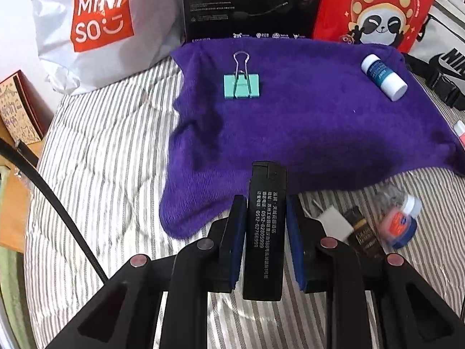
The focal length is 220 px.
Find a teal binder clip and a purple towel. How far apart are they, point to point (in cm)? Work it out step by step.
Teal binder clip: at (242, 84), depth ≈ 25.2 cm
Purple towel: at (319, 118), depth ≈ 25.3 cm
Difference in the image plane ≈ 10.0 cm
Depth difference = 25.3 − 25.2 = 0.1 cm
Distance = √(difference in the image plane² + depth difference²) = √(10.0² + 0.1²) = 10.0 cm
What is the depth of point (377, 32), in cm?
32.1
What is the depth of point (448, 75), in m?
0.339
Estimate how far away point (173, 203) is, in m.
0.160
